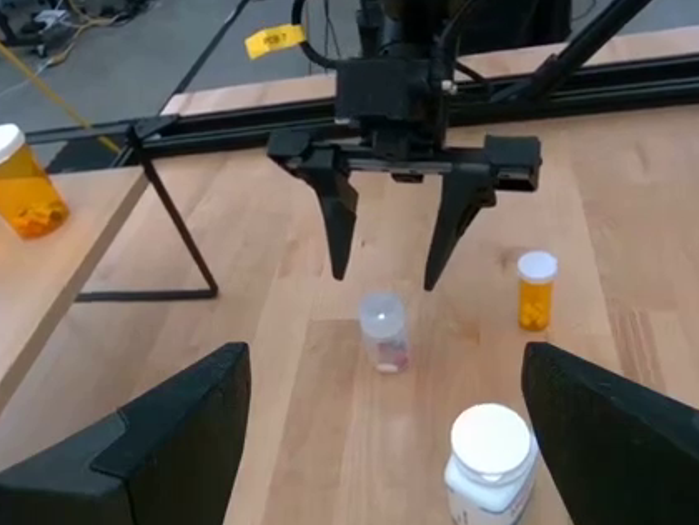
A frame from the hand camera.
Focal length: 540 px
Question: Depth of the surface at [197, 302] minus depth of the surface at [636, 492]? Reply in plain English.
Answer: Around 43.0 cm, I think.

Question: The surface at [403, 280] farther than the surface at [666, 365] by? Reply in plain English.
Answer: 10.5 cm behind.

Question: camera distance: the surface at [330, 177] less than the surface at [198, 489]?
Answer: no

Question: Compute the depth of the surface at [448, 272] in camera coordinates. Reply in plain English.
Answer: Somewhere near 46.5 cm.

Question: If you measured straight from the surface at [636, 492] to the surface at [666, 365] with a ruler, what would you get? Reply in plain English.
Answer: 34.3 cm or so.

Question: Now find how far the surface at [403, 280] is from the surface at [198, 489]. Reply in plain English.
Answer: About 39.8 cm, straight-line.

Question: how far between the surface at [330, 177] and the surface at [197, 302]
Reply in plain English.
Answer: They're about 21.1 cm apart.

